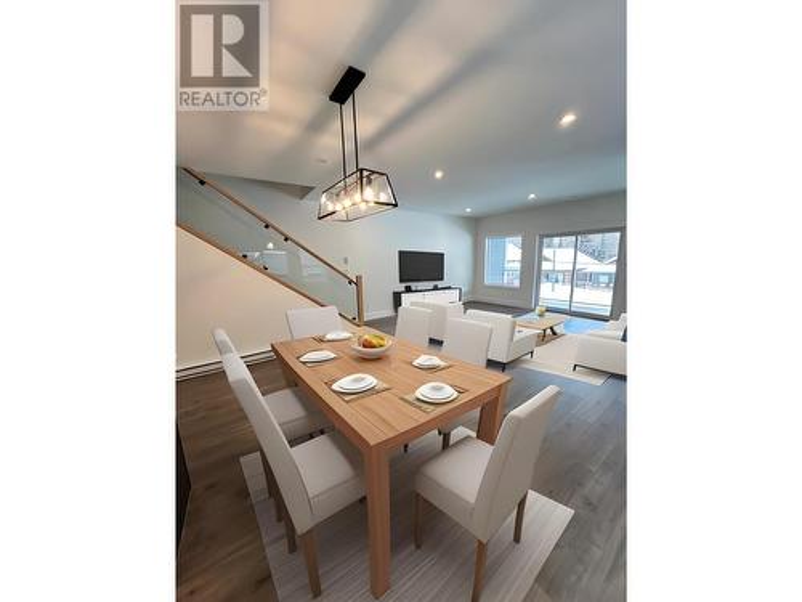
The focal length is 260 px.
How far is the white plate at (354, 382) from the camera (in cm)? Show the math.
Edge pixels: (332, 389), (376, 378)
Physical size ~ 23.7 cm
Apparent size = sqrt((376 - 332)**2 + (389 - 378)**2) = 45 px
Depth = focal length * physical size / apparent size = 260 * 23.7 / 45 = 136.9 cm
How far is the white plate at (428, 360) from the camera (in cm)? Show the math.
Edge pixels: (413, 360), (445, 364)
Physical size ~ 20.4 cm
Apparent size = sqrt((445 - 413)**2 + (364 - 360)**2) = 32 px
Depth = focal length * physical size / apparent size = 260 * 20.4 / 32 = 165.8 cm
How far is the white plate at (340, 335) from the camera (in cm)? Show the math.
Edge pixels: (324, 337), (352, 334)
Physical size ~ 23.9 cm
Apparent size = sqrt((352 - 324)**2 + (337 - 334)**2) = 28 px
Depth = focal length * physical size / apparent size = 260 * 23.9 / 28 = 221.9 cm
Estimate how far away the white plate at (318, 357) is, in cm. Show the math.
Edge pixels: (298, 358), (336, 354)
Physical size ~ 25.6 cm
Apparent size = sqrt((336 - 298)**2 + (358 - 354)**2) = 38 px
Depth = focal length * physical size / apparent size = 260 * 25.6 / 38 = 175.2 cm
